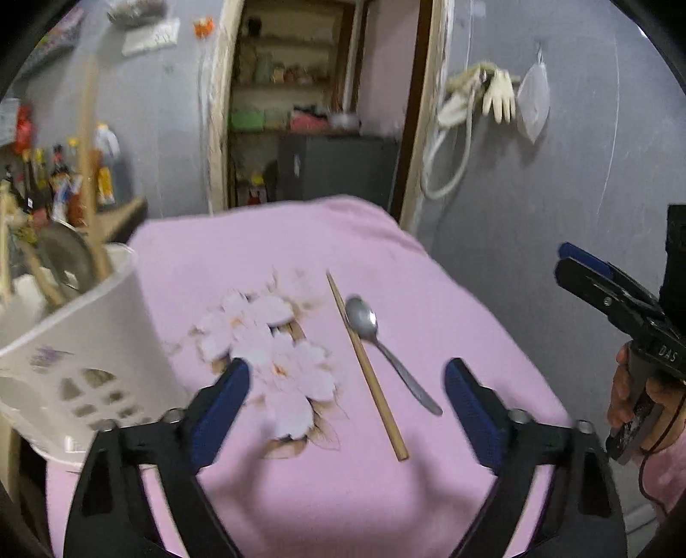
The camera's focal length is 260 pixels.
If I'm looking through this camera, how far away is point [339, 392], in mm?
194 mm or so.

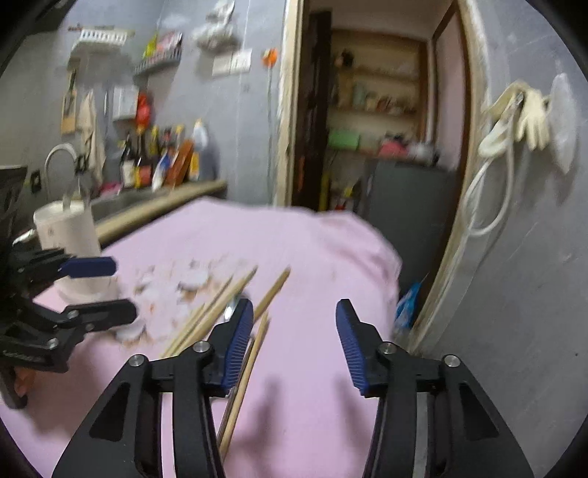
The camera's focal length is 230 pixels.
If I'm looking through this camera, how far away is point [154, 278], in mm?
277 mm or so.

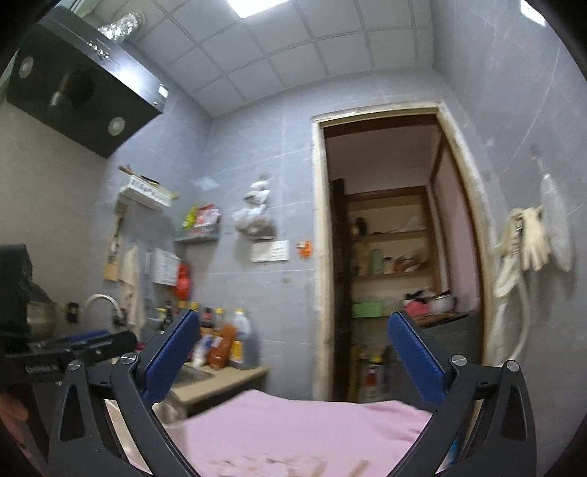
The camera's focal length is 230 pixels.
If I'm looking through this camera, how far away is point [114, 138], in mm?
604 mm or so.

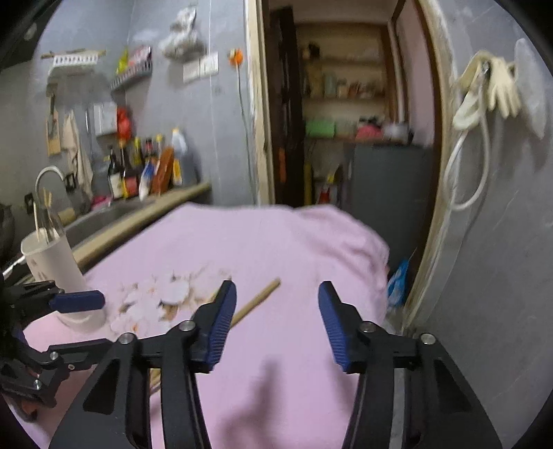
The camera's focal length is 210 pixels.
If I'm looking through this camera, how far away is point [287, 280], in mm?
271 mm or so.

